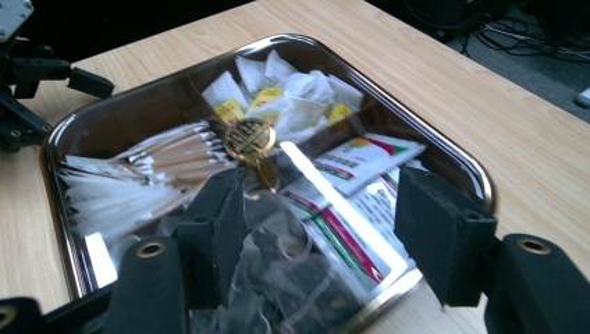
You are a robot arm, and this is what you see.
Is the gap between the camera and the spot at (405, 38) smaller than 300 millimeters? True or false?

False

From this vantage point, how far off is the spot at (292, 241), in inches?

Roughly 7.2 inches

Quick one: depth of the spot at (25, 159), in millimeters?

Roughly 299 millimeters

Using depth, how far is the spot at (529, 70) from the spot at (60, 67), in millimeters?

Roughly 1787 millimeters

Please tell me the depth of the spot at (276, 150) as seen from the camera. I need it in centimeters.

Roughly 23.2 centimeters

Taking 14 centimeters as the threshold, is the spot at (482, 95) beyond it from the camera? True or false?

True

